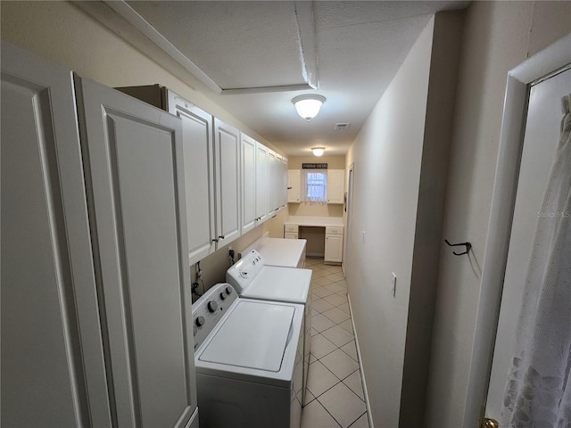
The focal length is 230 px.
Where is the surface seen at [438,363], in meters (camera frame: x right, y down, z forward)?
(0.68, 0.67, 1.03)

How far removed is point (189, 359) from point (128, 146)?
87 centimetres

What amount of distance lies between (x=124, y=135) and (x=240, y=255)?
2105mm

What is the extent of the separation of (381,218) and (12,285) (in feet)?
5.80

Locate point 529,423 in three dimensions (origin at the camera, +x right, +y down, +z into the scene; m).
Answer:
(0.54, 0.46, 0.51)

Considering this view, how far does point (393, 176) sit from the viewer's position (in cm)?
143

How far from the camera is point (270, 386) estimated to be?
3.71ft

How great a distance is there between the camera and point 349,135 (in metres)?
3.33

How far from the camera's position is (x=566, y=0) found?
496 millimetres

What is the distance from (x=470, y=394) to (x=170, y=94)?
1560 mm

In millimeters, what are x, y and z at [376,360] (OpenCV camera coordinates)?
(664, 1066, 1677)

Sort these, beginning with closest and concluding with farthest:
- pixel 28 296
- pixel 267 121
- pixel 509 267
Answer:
pixel 28 296
pixel 509 267
pixel 267 121

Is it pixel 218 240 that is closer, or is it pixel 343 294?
pixel 218 240

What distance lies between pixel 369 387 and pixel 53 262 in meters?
2.21

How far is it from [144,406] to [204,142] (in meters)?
1.14

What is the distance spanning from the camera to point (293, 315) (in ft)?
5.46

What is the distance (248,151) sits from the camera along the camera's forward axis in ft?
6.46

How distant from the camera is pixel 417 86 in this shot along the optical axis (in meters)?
1.09

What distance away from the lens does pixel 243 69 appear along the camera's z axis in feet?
4.64

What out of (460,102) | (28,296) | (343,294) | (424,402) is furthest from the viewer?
(343,294)

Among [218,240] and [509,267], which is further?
[218,240]

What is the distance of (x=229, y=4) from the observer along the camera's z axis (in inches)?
35.4

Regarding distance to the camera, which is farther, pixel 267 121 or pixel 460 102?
pixel 267 121
